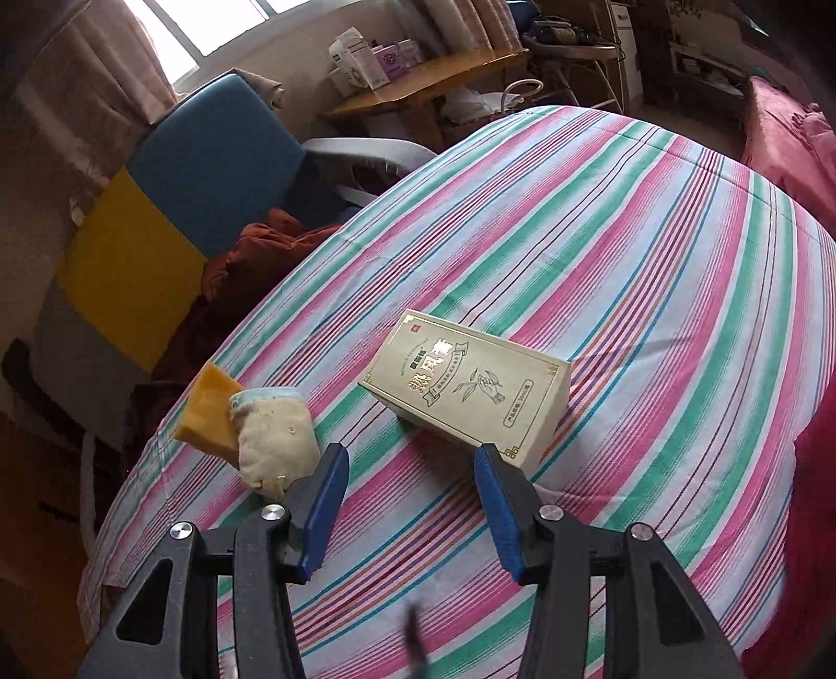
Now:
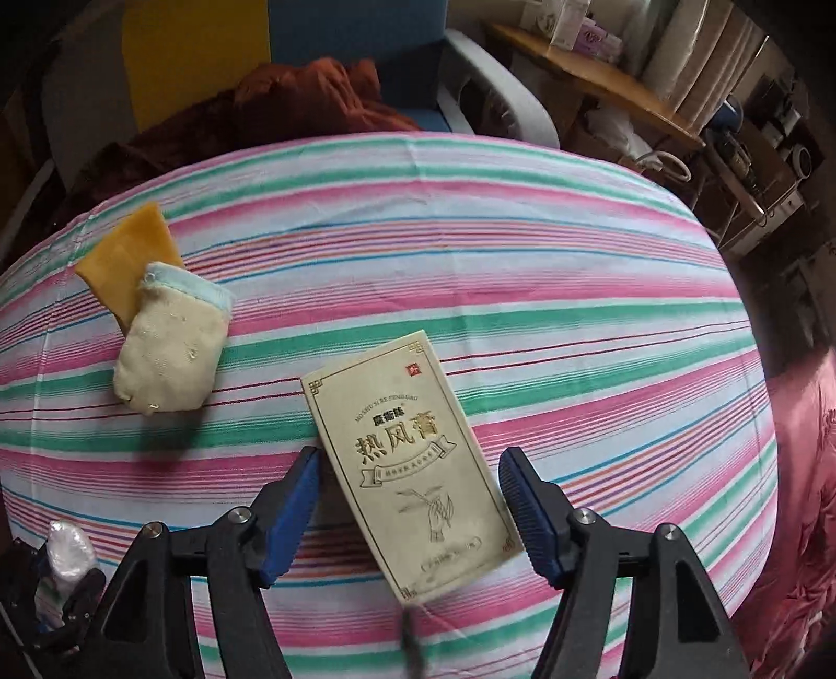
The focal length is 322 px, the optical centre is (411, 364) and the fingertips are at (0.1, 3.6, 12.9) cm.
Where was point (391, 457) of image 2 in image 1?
[435, 377]
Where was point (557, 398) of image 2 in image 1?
[546, 287]
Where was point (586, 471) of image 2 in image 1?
[606, 316]
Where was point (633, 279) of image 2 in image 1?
[542, 182]
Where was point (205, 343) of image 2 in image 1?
[296, 420]
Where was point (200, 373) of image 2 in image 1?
[304, 440]
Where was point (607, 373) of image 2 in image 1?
[569, 247]
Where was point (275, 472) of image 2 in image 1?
[394, 475]
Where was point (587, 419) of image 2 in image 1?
[578, 283]
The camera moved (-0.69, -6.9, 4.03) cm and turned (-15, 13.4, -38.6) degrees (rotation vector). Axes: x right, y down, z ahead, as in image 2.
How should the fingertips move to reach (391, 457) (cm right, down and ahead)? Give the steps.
In image 1: (435, 377)
Lens distortion: small
Without the rotation = (435, 377) rotated by (15, -13.4, 38.6) degrees = (379, 285)
Parallax in y = 285 - 457 = -172 px
Pixels from centre = 285 - 364 = -79 px
Depth = (focal length × move down - pixels from centre × move ahead) / parallax = (322 × (-6.9) - (-79) × 4.03) / (-172) = (-2221.8 - (-318.37)) / (-172) = -1903.43 / (-172) = 11.1 cm
Right of the camera = (x - centre x) × depth / focal length = (391 - 411) × 11.1 / 322 = -0.7 cm
Down from the camera = (y - centre y) × depth / focal length = (457 - 364) × 11.1 / 322 = 3.2 cm
Offset = (right, down, depth) - fingertips = (-0.7, 3.2, 11.1) - (0.1, 3.6, 12.9) = (-0.8, -0.4, -1.8) cm
Would closing now pinch that exact spot? yes
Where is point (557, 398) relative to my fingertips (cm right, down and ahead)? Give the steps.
In image 1: (546, 287)
Lens distortion: small
Without the rotation = (546, 287) rotated by (15, -13.4, 38.6) degrees = (518, 286)
Parallax in y = 286 - 398 = -112 px
Pixels from centre = 286 - 364 = -78 px
Depth = (focal length × move down - pixels from centre × move ahead) / parallax = (322 × (-6.9) - (-78) × 4.03) / (-112) = (-2221.8 - (-314.34)) / (-112) = -1907.46 / (-112) = 17.0 cm
Right of the camera ≈ 8.4 cm
Down from the camera ≈ 2.0 cm
Offset = (right, down, depth) - fingertips = (8.4, 2.0, 17.0) - (0.1, 3.6, 12.9) = (8.3, -1.6, 4.1) cm
Would closing now pinch that exact spot? no
